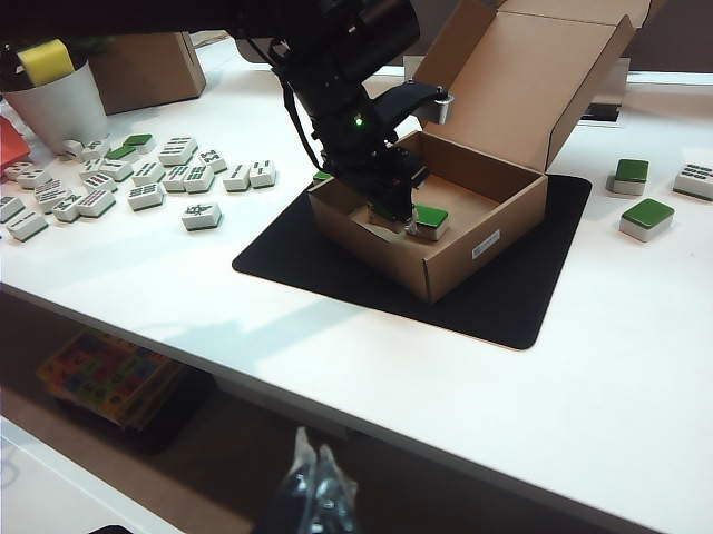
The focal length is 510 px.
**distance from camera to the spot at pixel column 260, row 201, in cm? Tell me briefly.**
About 72.2 cm from the camera.

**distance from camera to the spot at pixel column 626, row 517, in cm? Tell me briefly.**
About 34.1 cm from the camera.

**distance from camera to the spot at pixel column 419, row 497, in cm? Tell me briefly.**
About 114.3 cm from the camera.

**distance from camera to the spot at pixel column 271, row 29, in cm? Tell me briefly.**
About 37.6 cm from the camera.

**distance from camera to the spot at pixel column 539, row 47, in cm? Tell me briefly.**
About 60.3 cm from the camera.

